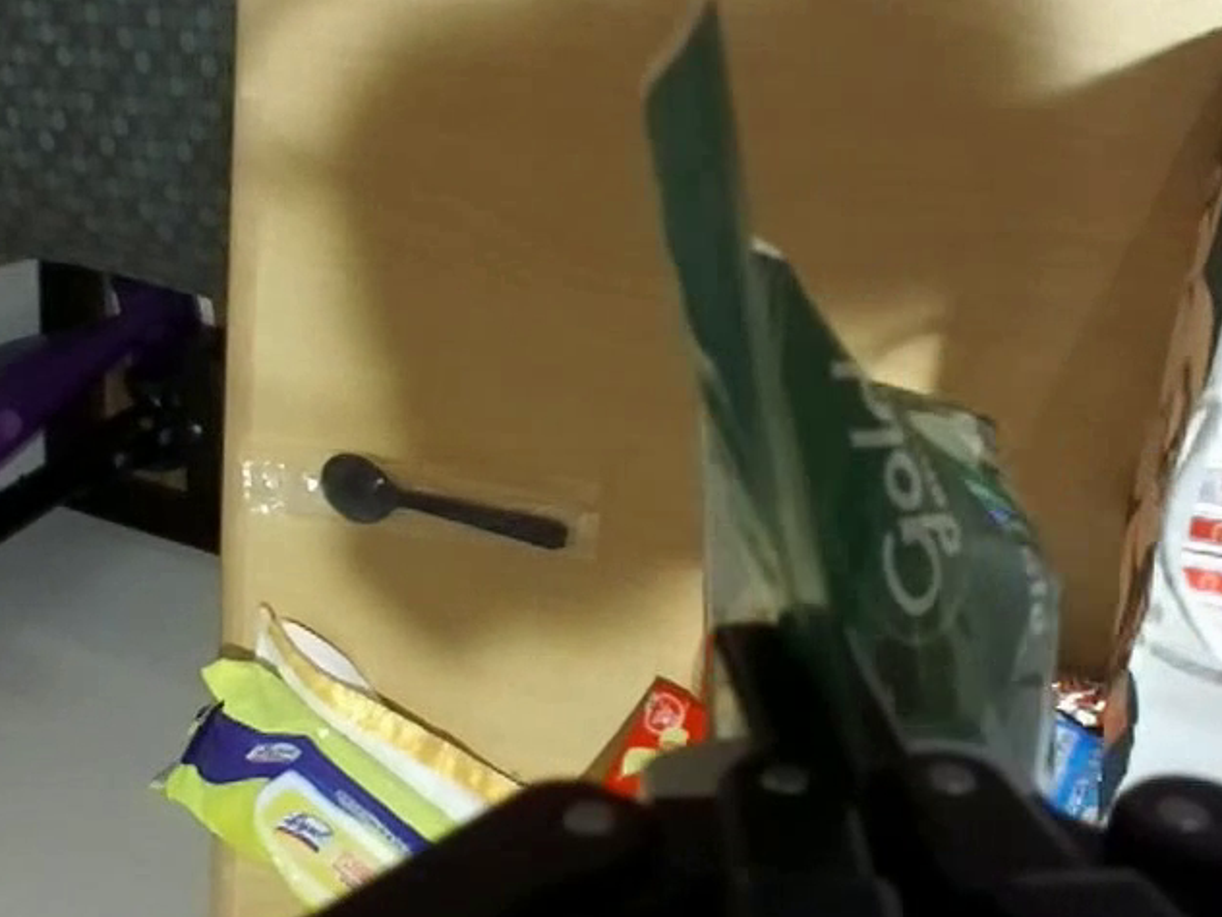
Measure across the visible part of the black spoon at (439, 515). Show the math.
Real size: about 12.5 cm
Edges: (320, 476), (543, 549)
Size in the image = sqrt((543 - 320)^2 + (549 - 476)^2) = 235 px
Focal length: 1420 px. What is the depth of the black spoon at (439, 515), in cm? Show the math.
Distance from the camera = focal length * real size / size in the image = 1420 * 12.5 / 235 = 75.5 cm
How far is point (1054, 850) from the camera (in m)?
0.117
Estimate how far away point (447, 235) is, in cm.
67.1
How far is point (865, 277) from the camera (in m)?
0.609
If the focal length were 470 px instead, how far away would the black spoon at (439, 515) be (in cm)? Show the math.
Distance from the camera = focal length * real size / size in the image = 470 * 12.5 / 235 = 25.0 cm
